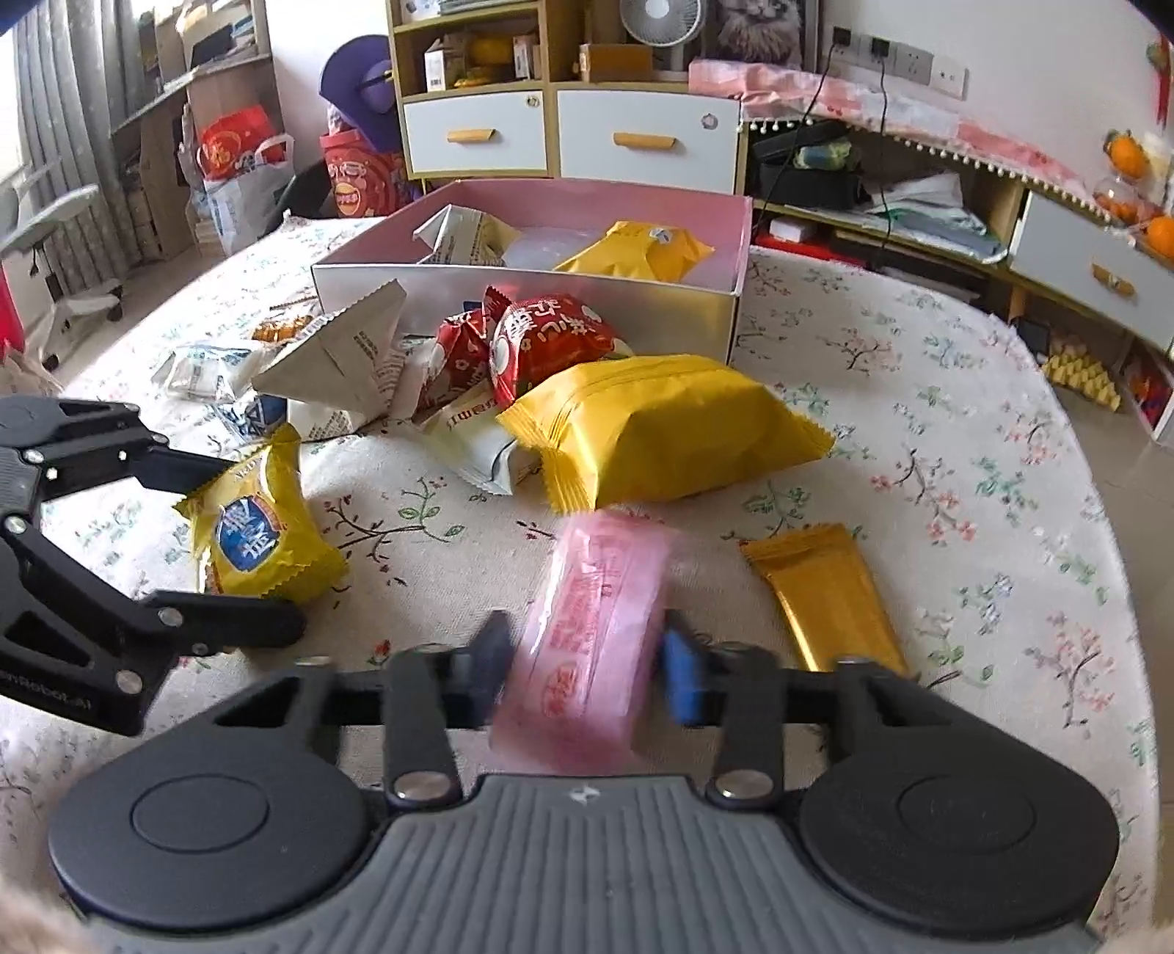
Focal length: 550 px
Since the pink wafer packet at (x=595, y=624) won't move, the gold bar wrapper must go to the left in the image to meet it.
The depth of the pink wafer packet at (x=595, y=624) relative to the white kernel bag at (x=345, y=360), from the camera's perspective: closer.
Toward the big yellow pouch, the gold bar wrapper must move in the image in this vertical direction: up.
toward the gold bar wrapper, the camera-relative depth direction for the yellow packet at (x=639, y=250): closer
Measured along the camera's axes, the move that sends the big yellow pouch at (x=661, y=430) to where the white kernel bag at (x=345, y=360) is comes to 0.125 m left, 0.037 m up and 0.040 m forward.
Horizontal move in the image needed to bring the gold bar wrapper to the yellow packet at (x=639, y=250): left.
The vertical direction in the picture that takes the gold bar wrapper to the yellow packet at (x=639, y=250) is up.
